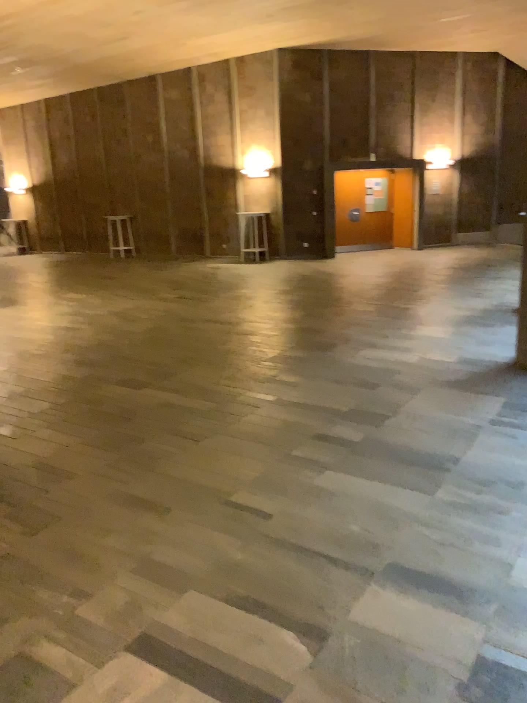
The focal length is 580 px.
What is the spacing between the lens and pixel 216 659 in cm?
195

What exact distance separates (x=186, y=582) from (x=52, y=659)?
572 mm

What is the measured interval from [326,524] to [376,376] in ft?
7.50

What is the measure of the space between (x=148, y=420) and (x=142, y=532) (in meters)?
1.46

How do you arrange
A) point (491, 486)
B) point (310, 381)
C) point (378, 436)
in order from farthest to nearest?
point (310, 381) → point (378, 436) → point (491, 486)

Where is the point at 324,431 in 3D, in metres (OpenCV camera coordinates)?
(0.40, 0.57, 3.82)

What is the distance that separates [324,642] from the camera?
201cm

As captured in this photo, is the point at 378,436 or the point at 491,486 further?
the point at 378,436

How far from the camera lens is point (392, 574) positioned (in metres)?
2.36

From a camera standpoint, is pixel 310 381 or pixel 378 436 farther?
pixel 310 381

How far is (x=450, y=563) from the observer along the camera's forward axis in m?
2.41

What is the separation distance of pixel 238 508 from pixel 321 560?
1.92 feet

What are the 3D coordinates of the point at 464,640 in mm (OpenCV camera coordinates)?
(687, 1009, 1988)

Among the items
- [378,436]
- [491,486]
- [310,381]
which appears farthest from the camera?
[310,381]

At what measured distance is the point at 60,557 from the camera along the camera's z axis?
2559 millimetres

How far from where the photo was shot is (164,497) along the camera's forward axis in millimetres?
3053

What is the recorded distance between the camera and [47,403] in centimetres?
453

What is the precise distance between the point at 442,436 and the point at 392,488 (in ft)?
2.58

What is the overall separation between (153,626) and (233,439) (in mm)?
1690

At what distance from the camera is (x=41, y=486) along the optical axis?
323 centimetres

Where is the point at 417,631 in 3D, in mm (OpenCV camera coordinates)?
(541, 1004, 2035)

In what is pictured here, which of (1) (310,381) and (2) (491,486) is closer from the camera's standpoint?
(2) (491,486)

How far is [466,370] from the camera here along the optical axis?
4906 millimetres
